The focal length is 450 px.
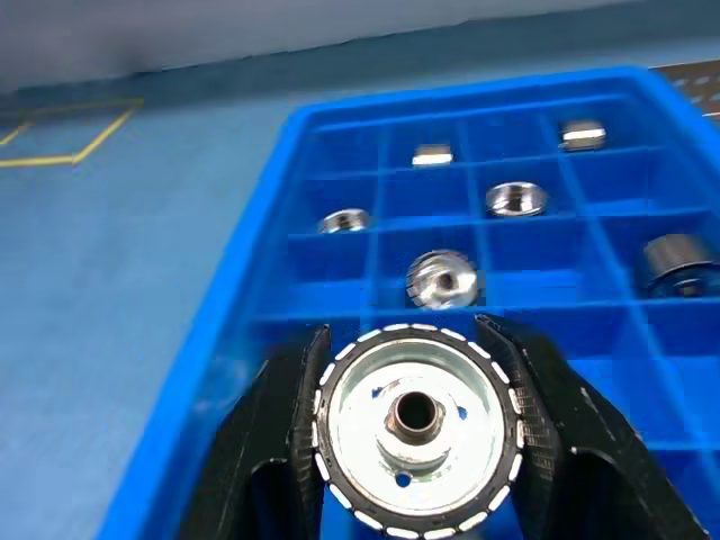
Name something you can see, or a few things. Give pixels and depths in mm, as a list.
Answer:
- shiny silver metal roller (413, 432): 74 mm

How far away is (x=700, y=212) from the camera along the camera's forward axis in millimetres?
177

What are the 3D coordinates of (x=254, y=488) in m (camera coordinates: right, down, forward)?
(-0.015, 0.030, 0.061)

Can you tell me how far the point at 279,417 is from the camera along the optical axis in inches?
2.66

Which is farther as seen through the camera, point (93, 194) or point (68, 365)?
point (93, 194)

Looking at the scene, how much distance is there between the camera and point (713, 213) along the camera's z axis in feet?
0.57

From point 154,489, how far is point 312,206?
0.539 ft

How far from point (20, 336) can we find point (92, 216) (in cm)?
12.0

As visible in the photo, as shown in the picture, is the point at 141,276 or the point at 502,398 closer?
the point at 502,398

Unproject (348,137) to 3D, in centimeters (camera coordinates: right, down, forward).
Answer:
(-0.9, -8.0, 25.7)

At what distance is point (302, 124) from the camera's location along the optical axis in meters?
0.24

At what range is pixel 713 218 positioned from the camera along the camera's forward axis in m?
0.17

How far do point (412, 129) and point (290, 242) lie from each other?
100 millimetres

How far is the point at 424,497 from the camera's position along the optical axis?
7.1 centimetres

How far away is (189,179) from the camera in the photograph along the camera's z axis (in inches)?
13.72

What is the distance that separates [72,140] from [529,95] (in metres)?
0.45

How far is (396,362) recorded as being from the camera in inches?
3.36
